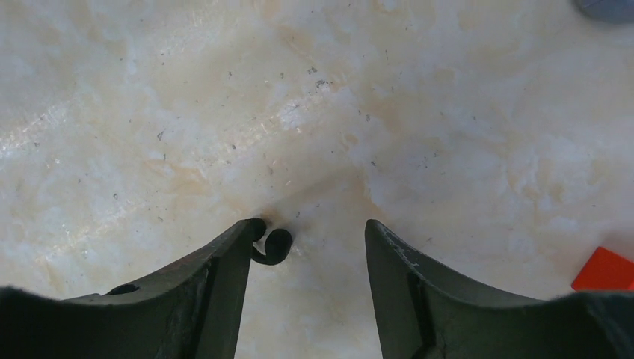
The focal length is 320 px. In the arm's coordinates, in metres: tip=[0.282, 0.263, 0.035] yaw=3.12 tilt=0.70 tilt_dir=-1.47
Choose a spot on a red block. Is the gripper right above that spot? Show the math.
Red block: pixel (606, 274)
Going straight down, the gripper lands at: (313, 214)
Offset right in the image ≈ 0.136 m
Offset up in the image ≈ -0.020 m
Image right, in the arm's axes = (cos(yaw), sin(yaw)) = (cos(3.12), sin(3.12)) = (-1.000, 0.022)
Image up, in the arm's axes = (-sin(yaw), cos(yaw)) = (-0.022, -1.000)
Move = offset right × image right + offset up × image up = 0.136 × (-1.000, 0.022) + (-0.020) × (-0.022, -1.000) = (-0.136, 0.023) m
New position = tip + move = (0.282, 0.263) + (-0.136, 0.023) = (0.146, 0.286) m
Length of the move = √((-0.136)² + 0.023²) = 0.138 m
Lined up (within 0.02 m)? 0.138 ≥ 0.02, so no
